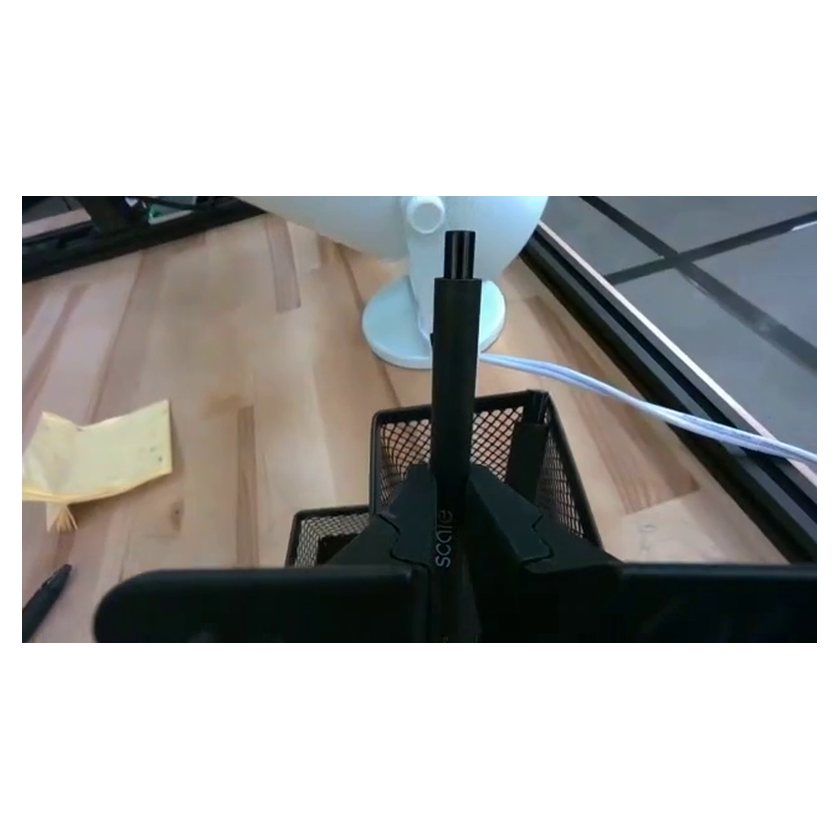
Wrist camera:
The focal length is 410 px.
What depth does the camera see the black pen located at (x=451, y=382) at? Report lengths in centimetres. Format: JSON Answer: {"estimate_cm": 8.9}
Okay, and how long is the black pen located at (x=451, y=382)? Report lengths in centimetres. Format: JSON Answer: {"estimate_cm": 6.2}
